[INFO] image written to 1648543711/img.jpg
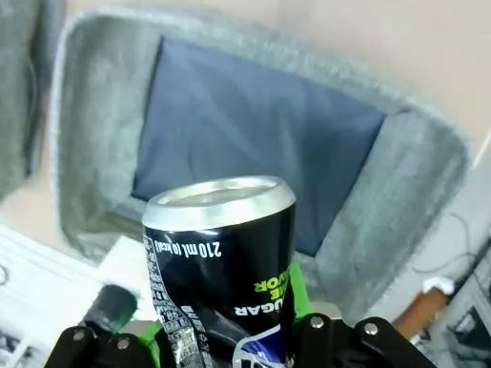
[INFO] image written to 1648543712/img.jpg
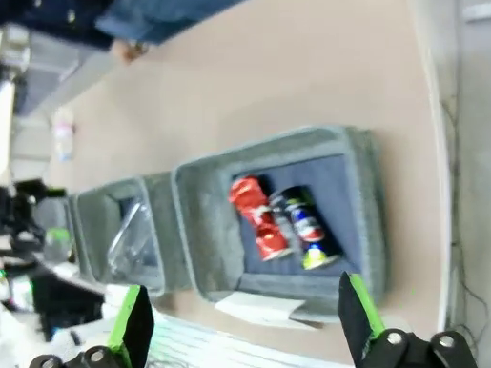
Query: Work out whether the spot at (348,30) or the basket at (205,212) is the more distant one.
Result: The basket at (205,212)
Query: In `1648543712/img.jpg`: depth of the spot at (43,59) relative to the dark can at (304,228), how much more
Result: Roughly 265.8 centimeters
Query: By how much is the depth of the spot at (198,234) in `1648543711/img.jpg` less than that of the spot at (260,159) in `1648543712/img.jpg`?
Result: 43.1 centimeters
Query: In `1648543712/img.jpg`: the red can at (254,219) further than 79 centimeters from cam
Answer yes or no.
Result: No
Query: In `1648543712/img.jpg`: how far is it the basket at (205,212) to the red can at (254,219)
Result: Roughly 9.9 centimeters
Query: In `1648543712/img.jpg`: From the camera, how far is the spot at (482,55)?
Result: Roughly 92.8 centimeters
